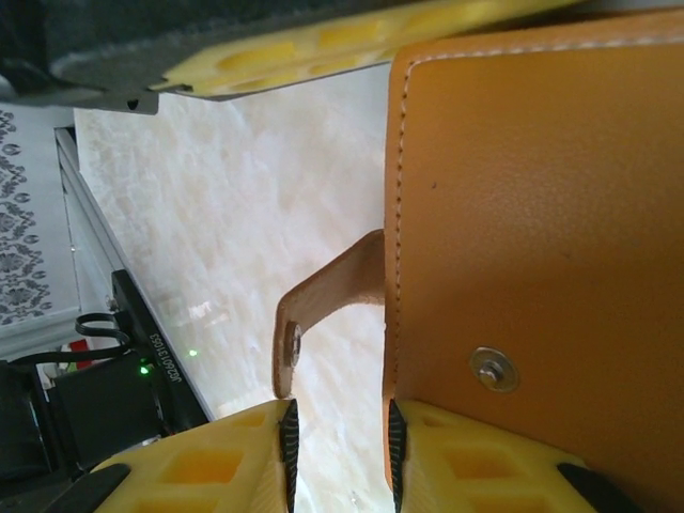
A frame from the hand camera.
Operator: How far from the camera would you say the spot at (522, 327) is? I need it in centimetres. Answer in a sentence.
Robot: Seen from the camera, the spot at (522, 327) lies at a depth of 6.4 cm.
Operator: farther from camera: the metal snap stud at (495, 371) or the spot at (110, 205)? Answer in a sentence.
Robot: Of the metal snap stud at (495, 371) and the spot at (110, 205), the one sitting further away is the spot at (110, 205).
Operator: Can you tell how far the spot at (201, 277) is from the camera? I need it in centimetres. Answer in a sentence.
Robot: From the viewpoint of this photo, the spot at (201, 277) is 21.5 cm away.
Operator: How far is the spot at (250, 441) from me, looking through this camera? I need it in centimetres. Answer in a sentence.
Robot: The spot at (250, 441) appears at a camera distance of 7.0 cm.
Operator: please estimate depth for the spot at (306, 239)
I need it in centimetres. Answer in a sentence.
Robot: The distance between the lens and the spot at (306, 239) is 13.7 cm.
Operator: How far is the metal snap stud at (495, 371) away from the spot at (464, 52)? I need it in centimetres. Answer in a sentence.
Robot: A straight line from the metal snap stud at (495, 371) to the spot at (464, 52) would be 4.9 cm long.
